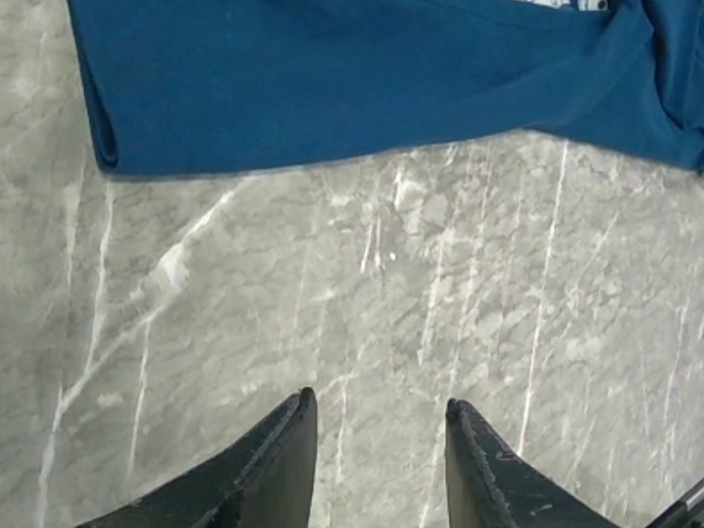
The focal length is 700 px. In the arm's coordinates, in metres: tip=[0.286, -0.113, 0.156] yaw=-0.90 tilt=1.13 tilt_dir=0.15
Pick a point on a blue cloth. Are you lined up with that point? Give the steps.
Blue cloth: at (257, 31)
Spot straight below the gripper: (97, 378)
Error right in the picture ~ 0.056 m
Error up in the picture ~ 0.142 m
Picture right, in the arm's axes = (cos(yaw), sin(yaw)) = (cos(-0.90), sin(-0.90)) = (0.622, -0.783)
Picture up, in the arm's axes = (-sin(yaw), cos(yaw)) = (0.783, 0.622)
Move = error right * picture right + error up * picture up = 0.056 * (0.622, -0.783) + 0.142 * (0.783, 0.622) = (0.146, 0.044) m
New position = tip + move = (0.286, -0.113) + (0.146, 0.044) = (0.432, -0.069) m
Distance to move = sqrt(0.146**2 + 0.044**2) = 0.152 m
Lined up (within 0.02 m)? 0.152 >= 0.02, so no
